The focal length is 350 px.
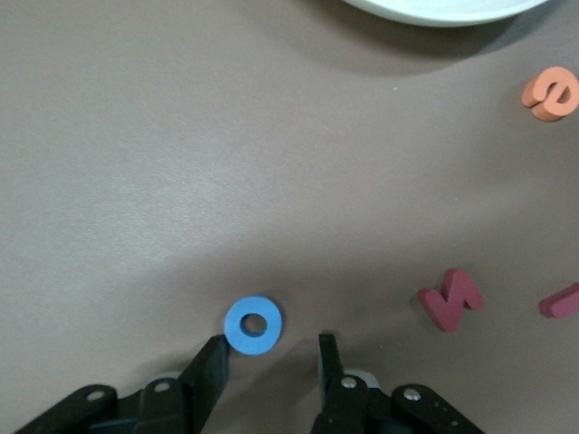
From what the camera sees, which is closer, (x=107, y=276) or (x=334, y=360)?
(x=334, y=360)

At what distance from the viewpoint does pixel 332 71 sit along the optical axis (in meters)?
0.171

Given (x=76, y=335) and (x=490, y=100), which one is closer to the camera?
(x=76, y=335)

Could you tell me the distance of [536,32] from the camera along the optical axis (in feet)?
0.608

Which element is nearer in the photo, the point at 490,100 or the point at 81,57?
the point at 81,57

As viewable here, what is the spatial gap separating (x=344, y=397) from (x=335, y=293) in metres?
0.062

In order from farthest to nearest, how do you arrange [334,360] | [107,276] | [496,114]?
[496,114] → [107,276] → [334,360]

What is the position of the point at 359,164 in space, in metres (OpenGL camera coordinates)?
(0.033, 0.028, -0.171)

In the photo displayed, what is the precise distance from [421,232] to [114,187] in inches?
5.74

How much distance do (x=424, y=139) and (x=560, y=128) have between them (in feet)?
0.252

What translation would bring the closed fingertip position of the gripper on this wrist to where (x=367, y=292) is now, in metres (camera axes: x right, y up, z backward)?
(0.046, 0.028, -0.004)

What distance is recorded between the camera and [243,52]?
6.58 inches

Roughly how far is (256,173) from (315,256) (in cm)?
4.8

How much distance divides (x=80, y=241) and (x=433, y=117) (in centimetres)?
17.7

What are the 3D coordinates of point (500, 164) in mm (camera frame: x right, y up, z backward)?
(108, 29, -180)

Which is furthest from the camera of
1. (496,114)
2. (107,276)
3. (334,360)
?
(496,114)

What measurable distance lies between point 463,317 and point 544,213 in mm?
70

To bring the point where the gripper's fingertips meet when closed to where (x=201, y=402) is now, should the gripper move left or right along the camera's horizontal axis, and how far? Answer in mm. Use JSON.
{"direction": "left", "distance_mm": 23}

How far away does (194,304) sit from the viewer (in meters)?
0.158

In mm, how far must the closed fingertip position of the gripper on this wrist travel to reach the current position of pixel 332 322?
33

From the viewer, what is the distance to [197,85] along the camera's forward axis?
164mm

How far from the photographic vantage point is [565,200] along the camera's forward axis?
0.183m

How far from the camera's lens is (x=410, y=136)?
0.572ft

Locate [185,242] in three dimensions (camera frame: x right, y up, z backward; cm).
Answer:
(-4.9, -1.0, -15.9)

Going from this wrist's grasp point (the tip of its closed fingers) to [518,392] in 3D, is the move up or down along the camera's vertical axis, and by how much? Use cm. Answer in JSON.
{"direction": "down", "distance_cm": 2.4}

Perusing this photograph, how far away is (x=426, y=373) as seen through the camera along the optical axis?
16.9 centimetres

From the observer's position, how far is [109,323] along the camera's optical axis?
0.503 feet
